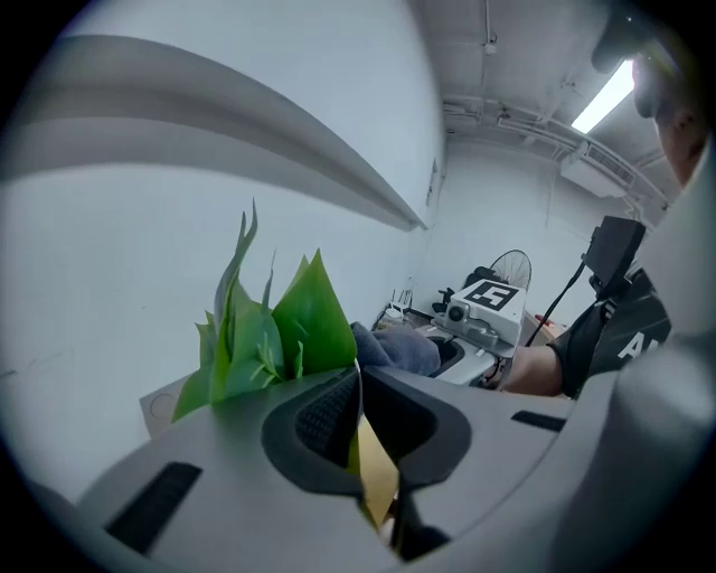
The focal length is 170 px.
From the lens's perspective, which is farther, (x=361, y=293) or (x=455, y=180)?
(x=455, y=180)

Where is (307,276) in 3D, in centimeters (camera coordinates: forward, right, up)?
(10.6, -3.3, 0.5)

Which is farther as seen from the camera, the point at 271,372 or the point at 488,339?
the point at 488,339

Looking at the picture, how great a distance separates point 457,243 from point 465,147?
1.712 meters

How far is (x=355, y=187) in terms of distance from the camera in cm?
78.4

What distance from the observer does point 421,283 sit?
2.660 meters

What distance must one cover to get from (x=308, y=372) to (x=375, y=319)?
172.7 cm

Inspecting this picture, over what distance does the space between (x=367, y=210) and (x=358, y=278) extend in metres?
0.440

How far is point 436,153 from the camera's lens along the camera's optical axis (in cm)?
162.2

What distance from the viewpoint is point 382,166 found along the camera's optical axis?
628mm

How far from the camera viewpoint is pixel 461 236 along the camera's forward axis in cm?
230.4

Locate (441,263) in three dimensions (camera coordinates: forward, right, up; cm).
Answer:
(248.3, 129.2, 33.6)

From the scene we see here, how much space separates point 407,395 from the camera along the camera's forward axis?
66 millimetres

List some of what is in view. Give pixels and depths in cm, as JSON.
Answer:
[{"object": "leaves", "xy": [280, 335], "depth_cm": 10.9}]

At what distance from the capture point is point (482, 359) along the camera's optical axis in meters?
0.132

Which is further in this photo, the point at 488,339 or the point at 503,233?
the point at 503,233

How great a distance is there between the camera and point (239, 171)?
33.1 cm

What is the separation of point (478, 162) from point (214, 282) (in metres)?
3.457
